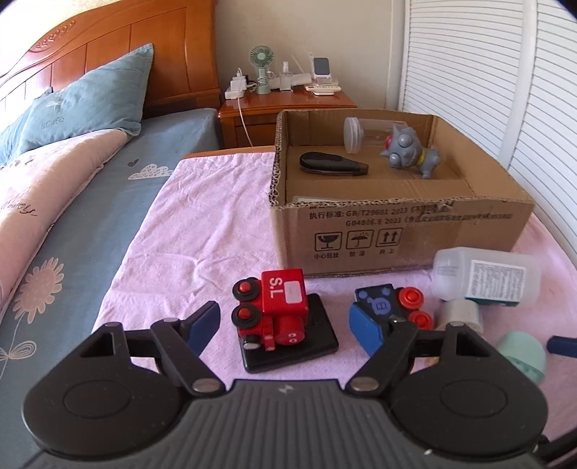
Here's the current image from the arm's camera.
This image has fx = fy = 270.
Question: Suppose both were swapped for identical balls at the same spots. Which ball would appear tinier, the red toy train or the grey toy animal?
Answer: the grey toy animal

Question: To touch the white bottle at (481, 276), would the camera have to travel farther than the grey toy animal is from it?
Answer: no

Question: Tapping the grey toy animal on its left edge sends it which way, toward the centre or away from the centre of the image?
Answer: away from the centre

Question: If a sheet slid horizontally across the camera's lens and covered the grey toy animal before the red toy train, which side did it come in from, left or right?
Answer: right

Question: If the white bottle at (481, 276) and the red toy train traded places in a tray, with the white bottle at (481, 276) moving to where the red toy train is, which way in the image would the white bottle at (481, 276) move, right or left?
Answer: left

